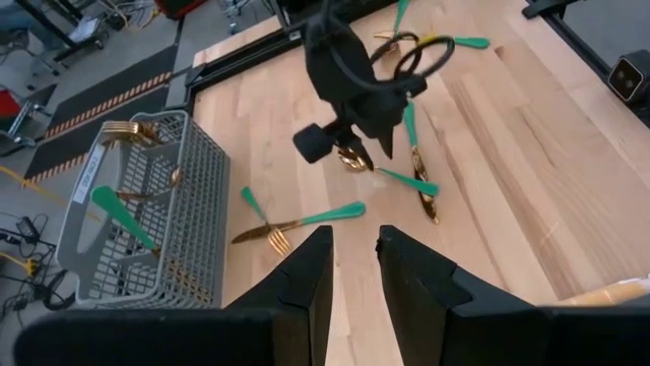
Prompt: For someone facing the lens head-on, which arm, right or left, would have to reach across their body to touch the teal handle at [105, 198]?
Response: left

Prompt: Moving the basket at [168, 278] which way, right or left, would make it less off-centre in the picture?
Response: right

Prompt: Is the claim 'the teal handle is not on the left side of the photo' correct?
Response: no

